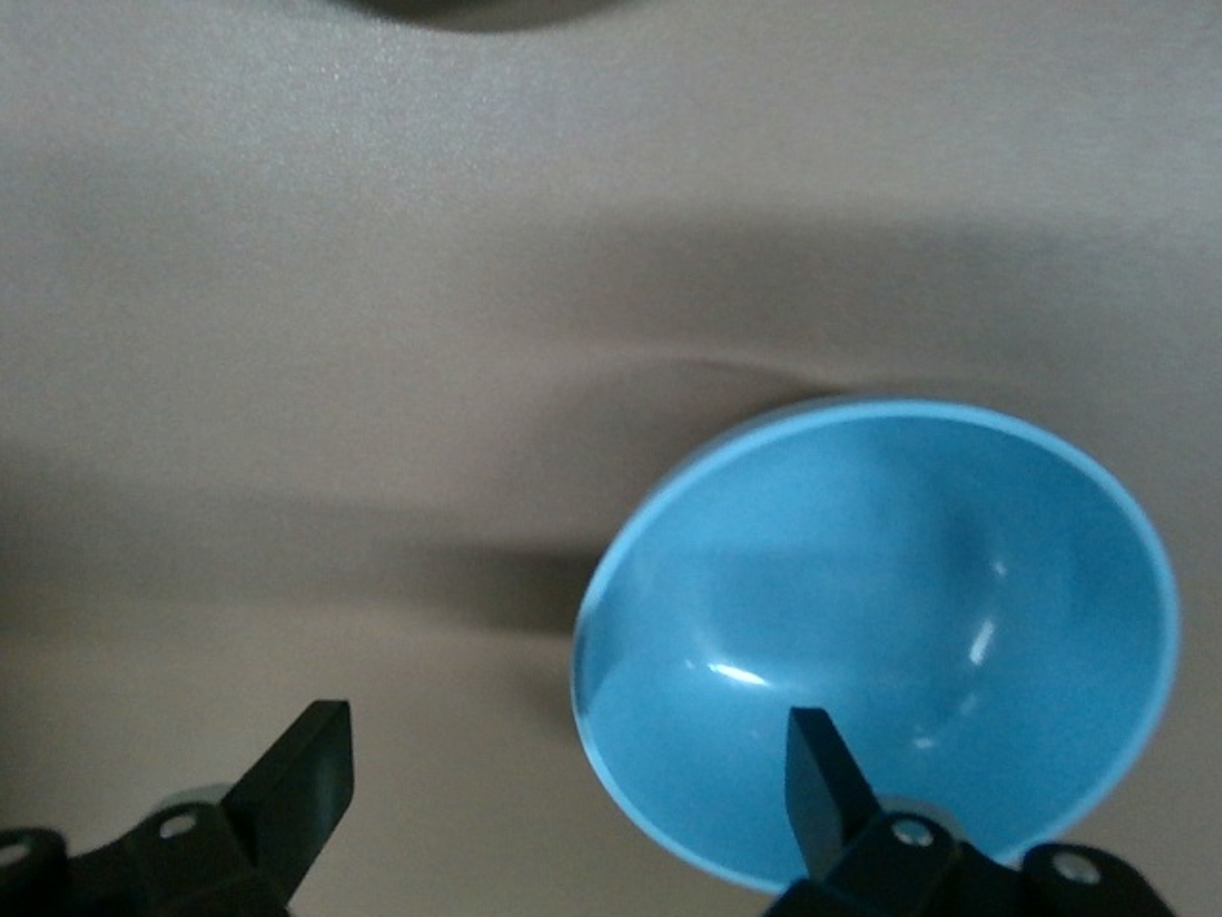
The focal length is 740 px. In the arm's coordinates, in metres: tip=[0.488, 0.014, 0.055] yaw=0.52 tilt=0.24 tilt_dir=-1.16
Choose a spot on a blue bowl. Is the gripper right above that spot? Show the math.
Blue bowl: pixel (927, 572)
Where the gripper would land: (575, 703)
Offset right in the image ≈ 0.098 m
Offset up in the image ≈ 0.014 m
Image right, in the arm's axes = (cos(yaw), sin(yaw)) = (cos(0.52), sin(0.52)) = (0.868, 0.497)
Image up, in the arm's axes = (-sin(yaw), cos(yaw)) = (-0.497, 0.868)
Move = offset right × image right + offset up × image up = 0.098 × (0.868, 0.497) + 0.014 × (-0.497, 0.868) = (0.078, 0.061) m
Goal = tip + move = (0.488, 0.014) + (0.078, 0.061) = (0.566, 0.075) m
Distance to move = √(0.078² + 0.061²) = 0.099 m
Lined up (within 0.02 m)? 0.099 ≥ 0.02, so no
